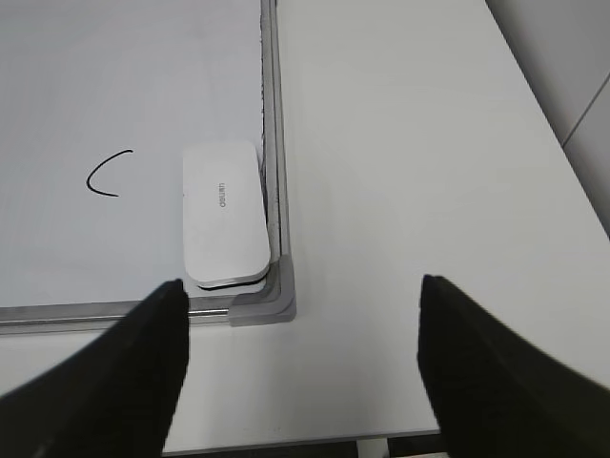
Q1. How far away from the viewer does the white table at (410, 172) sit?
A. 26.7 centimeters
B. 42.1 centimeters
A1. B

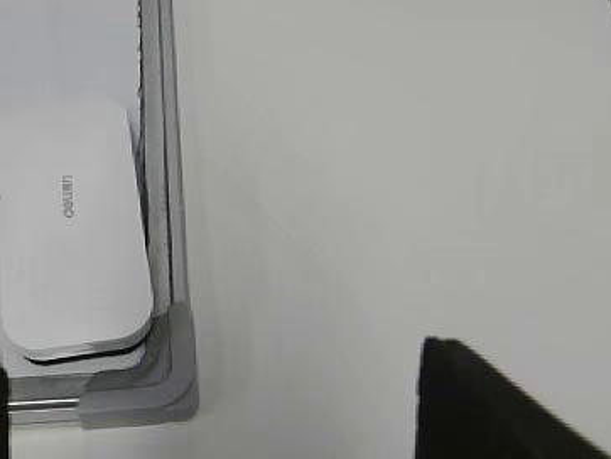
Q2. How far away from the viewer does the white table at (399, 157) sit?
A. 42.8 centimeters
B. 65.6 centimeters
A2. A

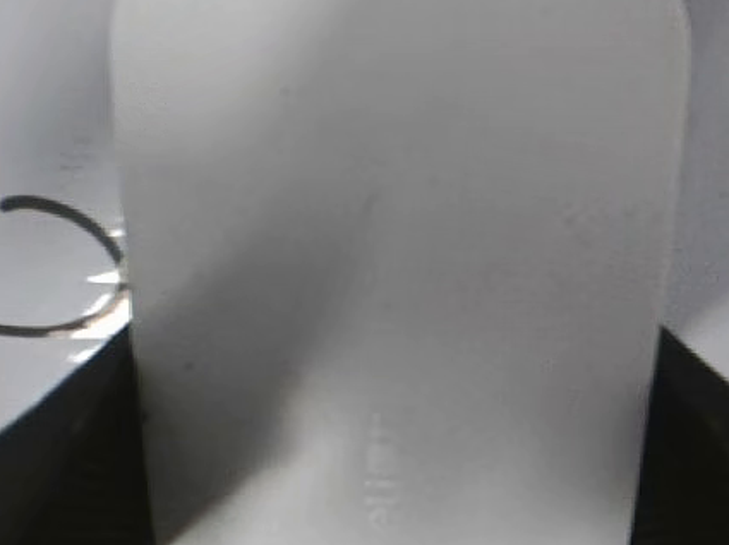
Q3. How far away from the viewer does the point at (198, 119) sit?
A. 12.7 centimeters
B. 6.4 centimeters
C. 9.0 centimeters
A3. C

